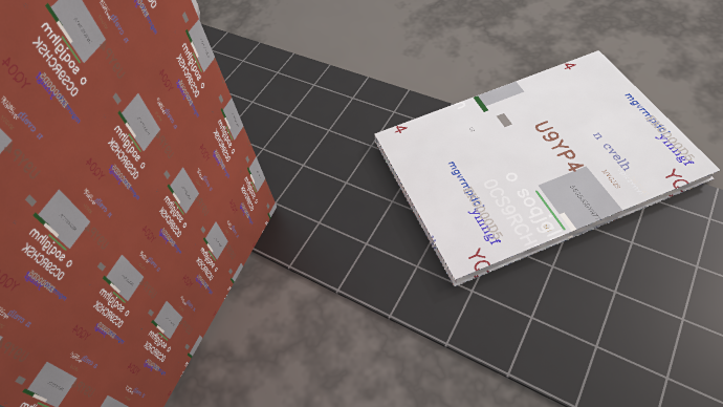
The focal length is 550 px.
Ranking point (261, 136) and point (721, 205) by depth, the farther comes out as point (261, 136).
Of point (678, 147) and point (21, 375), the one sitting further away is point (678, 147).
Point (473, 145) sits 17.7in from the camera.
